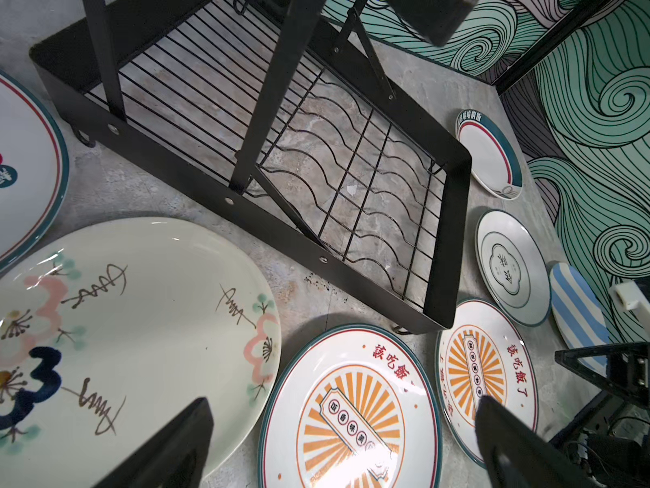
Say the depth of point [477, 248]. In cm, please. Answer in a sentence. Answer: Relative to the camera, point [477, 248] sits at a depth of 43.4 centimetres.
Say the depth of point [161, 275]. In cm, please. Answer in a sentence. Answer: Relative to the camera, point [161, 275] sits at a depth of 24.7 centimetres.
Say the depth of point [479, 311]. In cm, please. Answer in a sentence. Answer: Relative to the camera, point [479, 311] sits at a depth of 40.3 centimetres.
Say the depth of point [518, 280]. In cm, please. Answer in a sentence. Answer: Relative to the camera, point [518, 280] sits at a depth of 48.5 centimetres.
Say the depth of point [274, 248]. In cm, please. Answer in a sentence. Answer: Relative to the camera, point [274, 248] sits at a depth of 30.6 centimetres.
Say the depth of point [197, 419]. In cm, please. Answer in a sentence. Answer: Relative to the camera, point [197, 419] sits at a depth of 8.5 centimetres.
